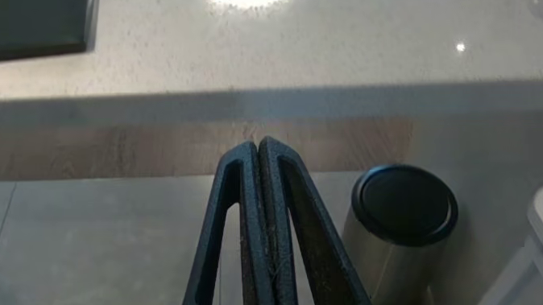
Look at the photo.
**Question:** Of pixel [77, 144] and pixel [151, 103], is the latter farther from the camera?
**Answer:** no

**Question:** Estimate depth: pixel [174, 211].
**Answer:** 1351 millimetres

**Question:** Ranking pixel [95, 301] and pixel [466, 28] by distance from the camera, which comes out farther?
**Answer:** pixel [95, 301]

